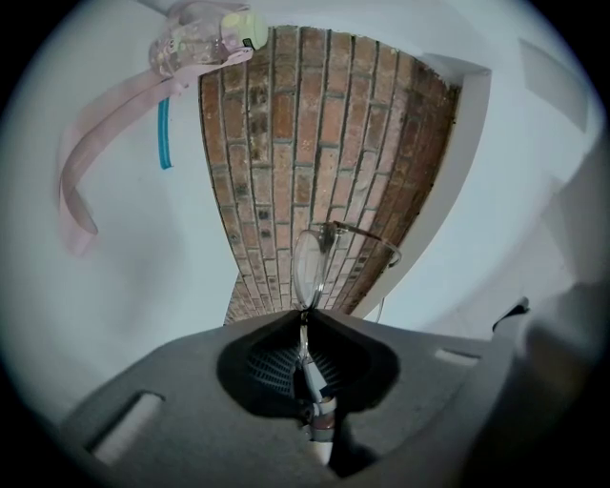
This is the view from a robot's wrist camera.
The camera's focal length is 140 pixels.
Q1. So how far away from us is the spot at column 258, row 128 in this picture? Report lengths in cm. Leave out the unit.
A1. 28.6

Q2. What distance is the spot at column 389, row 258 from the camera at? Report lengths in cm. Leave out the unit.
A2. 65.6

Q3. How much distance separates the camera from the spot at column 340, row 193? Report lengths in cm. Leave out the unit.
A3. 41.8

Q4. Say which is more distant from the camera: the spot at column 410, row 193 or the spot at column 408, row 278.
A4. spot at column 408, row 278

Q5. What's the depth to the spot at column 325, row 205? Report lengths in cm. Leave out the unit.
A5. 44.3

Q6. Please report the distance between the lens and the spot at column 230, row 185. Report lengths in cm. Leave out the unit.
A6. 37.3

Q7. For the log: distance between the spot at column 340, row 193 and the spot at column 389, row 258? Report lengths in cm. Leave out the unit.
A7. 45.6

